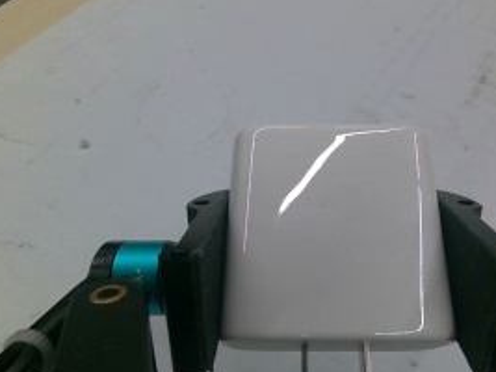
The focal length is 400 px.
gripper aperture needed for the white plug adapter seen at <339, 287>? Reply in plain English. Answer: Just about 4.8 cm.
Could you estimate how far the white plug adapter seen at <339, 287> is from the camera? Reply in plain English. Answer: The camera is 8.8 cm from the white plug adapter seen at <339, 287>.
